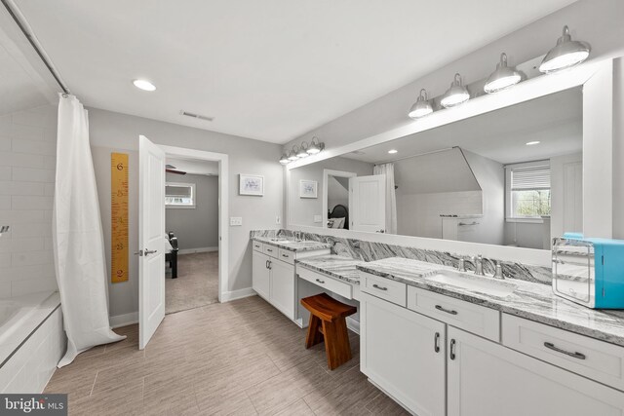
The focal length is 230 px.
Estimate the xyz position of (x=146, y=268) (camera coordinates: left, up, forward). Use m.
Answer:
(1.62, -0.59, 2.29)

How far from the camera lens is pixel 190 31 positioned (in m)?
1.48

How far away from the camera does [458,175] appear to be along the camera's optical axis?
5.97ft

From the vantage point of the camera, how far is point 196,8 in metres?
1.30

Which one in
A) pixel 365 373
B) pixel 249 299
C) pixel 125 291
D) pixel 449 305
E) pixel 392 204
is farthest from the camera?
pixel 249 299

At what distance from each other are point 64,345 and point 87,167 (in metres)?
1.67

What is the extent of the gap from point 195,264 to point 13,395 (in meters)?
4.47

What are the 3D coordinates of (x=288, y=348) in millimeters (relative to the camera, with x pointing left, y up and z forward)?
(229, -1346, 2240)

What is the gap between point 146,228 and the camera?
2.30m

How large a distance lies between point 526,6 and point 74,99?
3524 millimetres

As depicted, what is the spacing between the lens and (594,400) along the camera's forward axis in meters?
0.86

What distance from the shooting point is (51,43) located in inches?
61.8

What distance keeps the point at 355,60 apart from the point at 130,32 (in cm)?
150

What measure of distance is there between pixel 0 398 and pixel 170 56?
226 cm

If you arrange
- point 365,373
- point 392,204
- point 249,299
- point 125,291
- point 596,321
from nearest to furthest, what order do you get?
point 596,321 → point 365,373 → point 392,204 → point 125,291 → point 249,299

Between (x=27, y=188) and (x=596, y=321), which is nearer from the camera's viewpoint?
(x=596, y=321)

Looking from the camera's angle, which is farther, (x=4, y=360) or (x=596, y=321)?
(x=4, y=360)

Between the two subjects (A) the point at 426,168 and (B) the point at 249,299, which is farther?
(B) the point at 249,299

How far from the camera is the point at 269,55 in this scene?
169 centimetres

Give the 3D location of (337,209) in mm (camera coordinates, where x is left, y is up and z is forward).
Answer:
(-313, -24, 2834)

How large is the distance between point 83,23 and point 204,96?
96 centimetres

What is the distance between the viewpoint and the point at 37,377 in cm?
163

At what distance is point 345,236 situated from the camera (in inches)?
107
